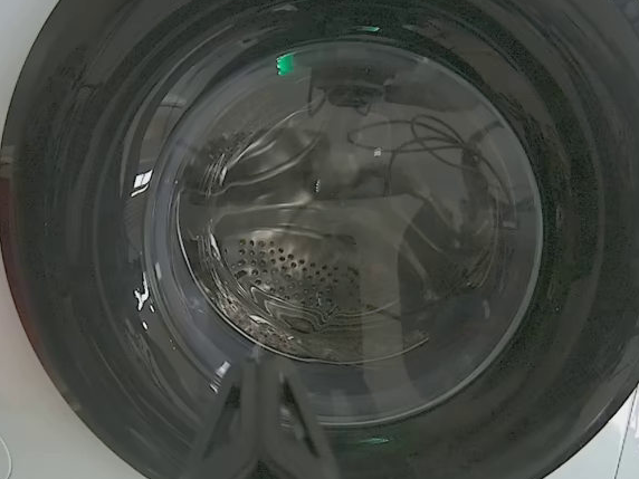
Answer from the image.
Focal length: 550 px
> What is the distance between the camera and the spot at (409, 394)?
41.9 cm
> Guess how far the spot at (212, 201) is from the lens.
39.7 cm
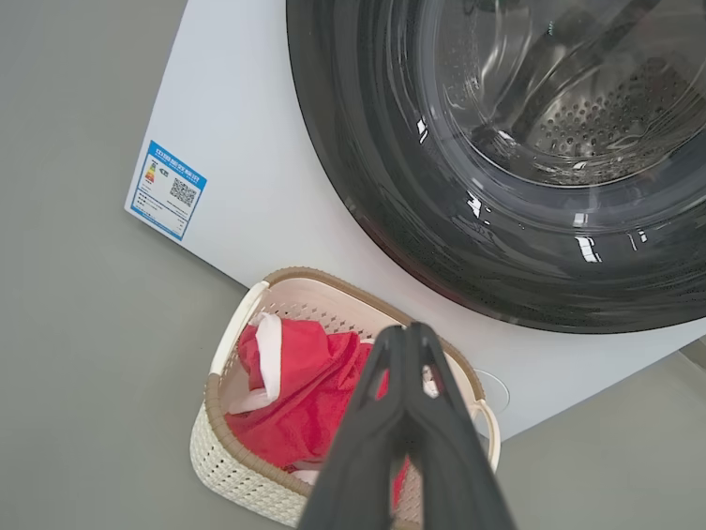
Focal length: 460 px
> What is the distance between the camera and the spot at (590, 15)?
30.2 cm
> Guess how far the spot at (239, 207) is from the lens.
48.9 cm
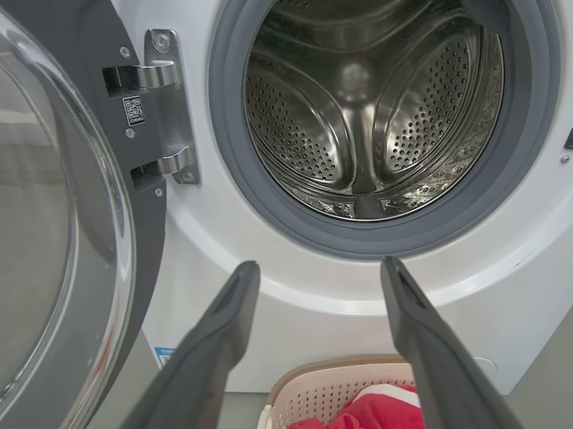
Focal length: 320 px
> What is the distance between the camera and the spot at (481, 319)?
37.4 cm
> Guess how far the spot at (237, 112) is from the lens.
27.3 cm
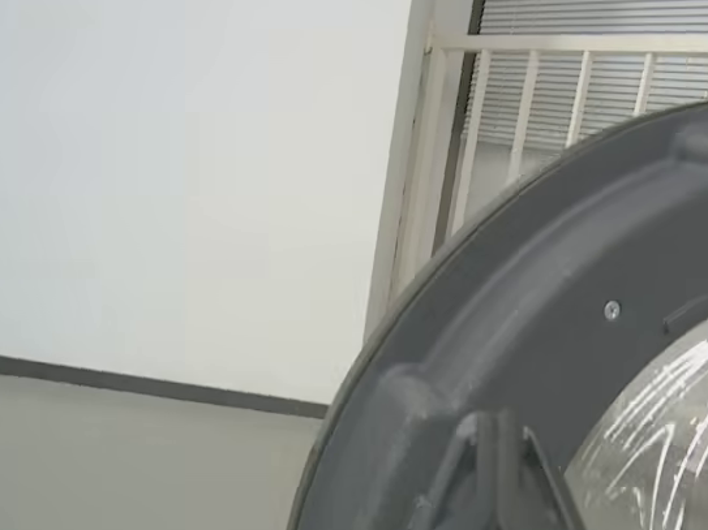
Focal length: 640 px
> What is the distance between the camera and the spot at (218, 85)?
139.4 cm
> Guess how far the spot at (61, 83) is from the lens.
147.2 cm
